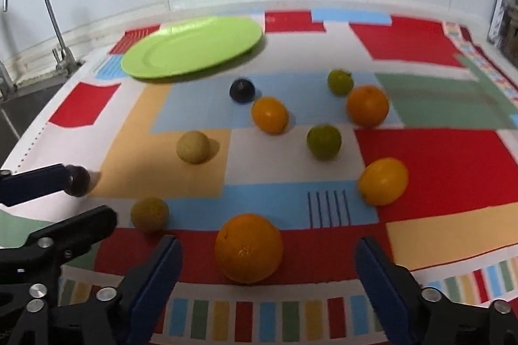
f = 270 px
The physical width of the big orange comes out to 38 mm.
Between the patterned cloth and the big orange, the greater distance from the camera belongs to the patterned cloth.
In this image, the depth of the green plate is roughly 386 mm.
